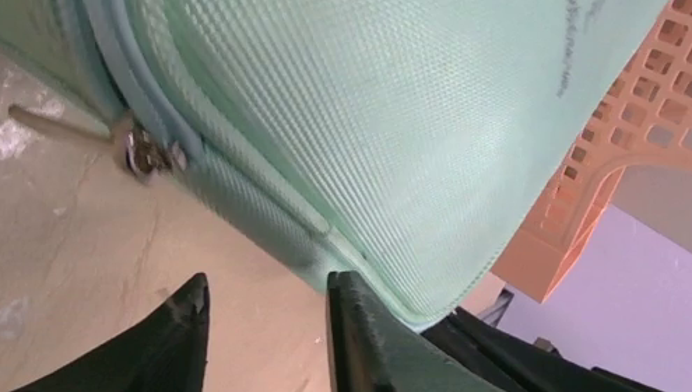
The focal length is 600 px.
Work out how far the spot at <629, 359> is from the camera's viewpoint.
a. 30.2 centimetres b. 17.9 centimetres c. 86.2 centimetres d. 51.0 centimetres
Answer: c.
closest to cam between the spot at <274, 83> and the spot at <606, 290>?
a. the spot at <606, 290> b. the spot at <274, 83>
Answer: b.
Along the viewing direction, how far away is the spot at <354, 277>?
a. 13.8 centimetres b. 7.6 centimetres
Answer: a.
Say the depth of the spot at <631, 345>.
a. 56.6 centimetres b. 130.6 centimetres c. 86.0 centimetres d. 198.3 centimetres
Answer: c.
Give me the range from the camera to the spot at <587, 311>.
a. 370.4 centimetres b. 88.8 centimetres c. 756.5 centimetres d. 181.4 centimetres
Answer: b.
How much distance separates the camera from the spot at <150, 18>?
a. 7.4 centimetres b. 4.2 centimetres c. 1.3 centimetres d. 2.4 centimetres
Answer: a.
How far is the spot at <274, 83> located from the spot at <631, 345>?
a. 45.5 centimetres b. 89.6 centimetres c. 63.9 centimetres d. 125.7 centimetres
Answer: b.
